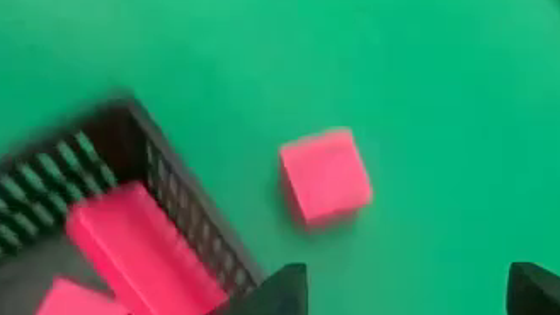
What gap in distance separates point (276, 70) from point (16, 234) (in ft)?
0.42

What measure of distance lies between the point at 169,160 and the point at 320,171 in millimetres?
60

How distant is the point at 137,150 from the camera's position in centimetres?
20.6

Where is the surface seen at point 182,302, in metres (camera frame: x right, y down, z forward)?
(-0.034, 0.052, 0.201)

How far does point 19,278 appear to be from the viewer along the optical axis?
0.728 ft

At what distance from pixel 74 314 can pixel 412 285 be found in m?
0.13

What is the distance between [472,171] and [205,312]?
13.7 centimetres

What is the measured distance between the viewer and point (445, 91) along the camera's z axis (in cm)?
26.5

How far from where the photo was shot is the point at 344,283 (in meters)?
0.23

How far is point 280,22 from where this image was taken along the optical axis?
27.2 centimetres

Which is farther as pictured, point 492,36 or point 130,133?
point 492,36

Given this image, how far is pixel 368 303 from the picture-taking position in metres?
0.23

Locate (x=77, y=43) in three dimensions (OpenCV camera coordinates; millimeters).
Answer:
(-88, -50, 261)

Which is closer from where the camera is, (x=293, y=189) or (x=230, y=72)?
(x=293, y=189)

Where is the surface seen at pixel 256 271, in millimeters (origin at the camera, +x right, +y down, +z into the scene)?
(-7, 37, 178)

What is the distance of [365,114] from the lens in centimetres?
25.8

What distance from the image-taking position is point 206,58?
26.3 cm

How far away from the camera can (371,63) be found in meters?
0.27

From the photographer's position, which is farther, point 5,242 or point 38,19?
point 38,19

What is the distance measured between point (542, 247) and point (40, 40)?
0.24m

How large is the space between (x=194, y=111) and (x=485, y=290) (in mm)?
152
